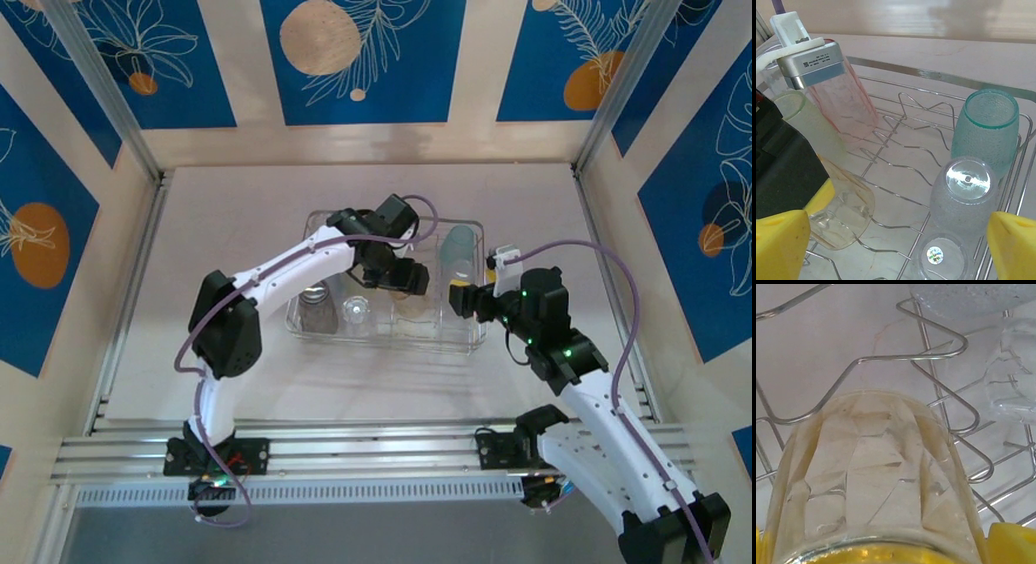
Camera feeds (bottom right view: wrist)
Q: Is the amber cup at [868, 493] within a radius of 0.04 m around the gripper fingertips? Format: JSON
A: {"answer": true}
